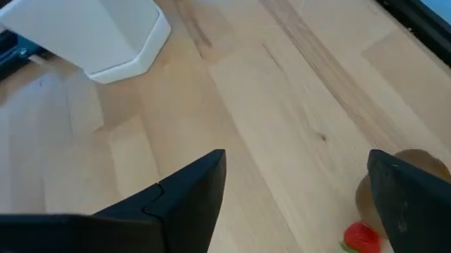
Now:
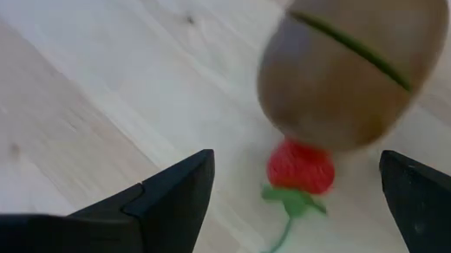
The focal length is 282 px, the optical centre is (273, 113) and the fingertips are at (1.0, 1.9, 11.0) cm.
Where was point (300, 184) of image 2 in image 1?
[360, 249]
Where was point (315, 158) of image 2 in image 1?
[373, 236]
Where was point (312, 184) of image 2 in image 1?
[369, 251]
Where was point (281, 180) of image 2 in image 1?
[350, 243]
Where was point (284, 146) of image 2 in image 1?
[358, 224]
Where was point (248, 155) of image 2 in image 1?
[335, 222]
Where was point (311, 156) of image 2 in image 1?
[371, 235]
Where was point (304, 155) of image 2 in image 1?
[368, 233]
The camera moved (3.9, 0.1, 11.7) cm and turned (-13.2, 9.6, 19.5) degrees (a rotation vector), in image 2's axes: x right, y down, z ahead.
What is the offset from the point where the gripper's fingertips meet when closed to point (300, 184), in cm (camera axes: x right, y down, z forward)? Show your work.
Match in image 1: (360, 249)
Lens distortion: small
Without the rotation = (360, 249) rotated by (13.2, -9.6, -19.5) degrees = (332, 148)
Parallax in y = 148 - 184 = -36 px
Pixels from centre = 148 - 113 = 35 px
Depth = (focal length × move down - pixels from centre × move ahead) / parallax = (282 × 0.1 - 35 × 11.7) / (-36) = (28.2 - 409.5) / (-36) = -381.3 / (-36) = 10.6 cm
Right of the camera = (x - centre x) × depth / focal length = (300 - 273) × 10.6 / 282 = 1.0 cm
Down from the camera = (y - centre y) × depth / focal length = (184 - 113) × 10.6 / 282 = 2.7 cm
From the fingertips = (right, down, depth) - fingertips = (1.0, 2.7, 10.6) - (1.0, 1.9, 11.0) = (0.0, 0.8, -0.4) cm
Between the fingers? yes
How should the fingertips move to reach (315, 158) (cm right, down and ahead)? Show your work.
Match in image 1: (373, 236)
Lens distortion: small, but the parallax is too slight for a reliable depth
Depth by eye ≈ 10.8 cm
Right of the camera = (x - centre x) × depth / focal length = (315 - 273) × 10.8 / 282 = 1.6 cm
Down from the camera = (y - centre y) × depth / focal length = (158 - 113) × 10.8 / 282 = 1.7 cm
From the fingertips = (right, down, depth) - fingertips = (1.6, 1.7, 10.8) - (1.0, 1.9, 11.0) = (0.6, -0.2, -0.2) cm
Between the fingers? yes
